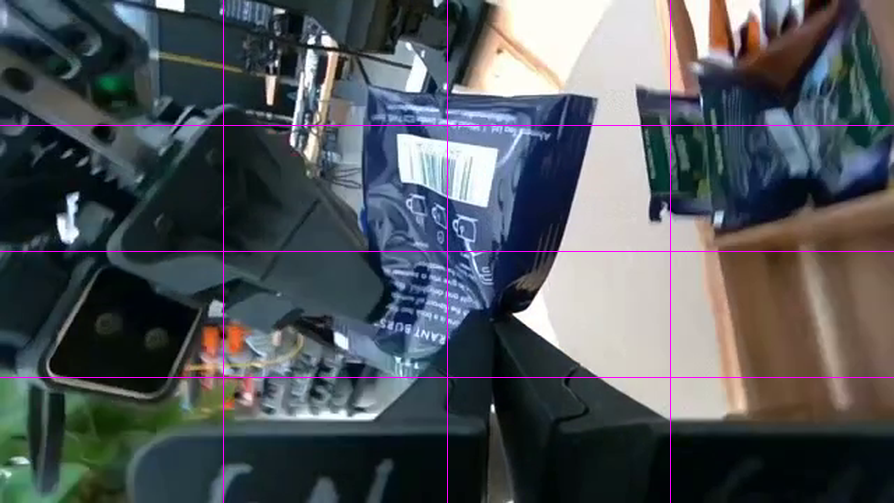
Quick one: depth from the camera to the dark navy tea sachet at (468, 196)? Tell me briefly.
Roughly 99 mm.

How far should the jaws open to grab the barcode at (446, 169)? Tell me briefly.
Looks like 11 mm.

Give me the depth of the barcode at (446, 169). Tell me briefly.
100 mm or so.

